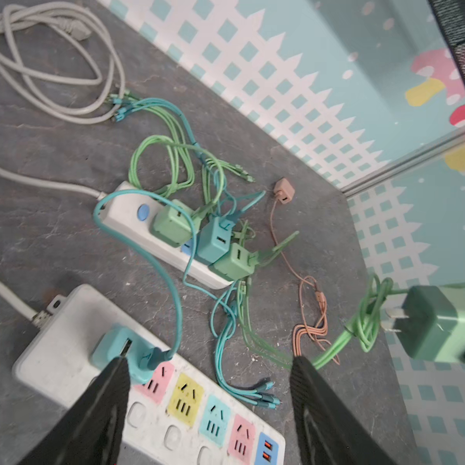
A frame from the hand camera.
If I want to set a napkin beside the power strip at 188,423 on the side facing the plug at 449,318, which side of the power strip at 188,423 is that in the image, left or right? Right.
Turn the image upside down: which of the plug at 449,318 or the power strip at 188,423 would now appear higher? The power strip.
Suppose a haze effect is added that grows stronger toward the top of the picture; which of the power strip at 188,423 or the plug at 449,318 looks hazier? The plug.
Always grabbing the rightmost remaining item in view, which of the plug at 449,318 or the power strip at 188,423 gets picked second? The power strip.
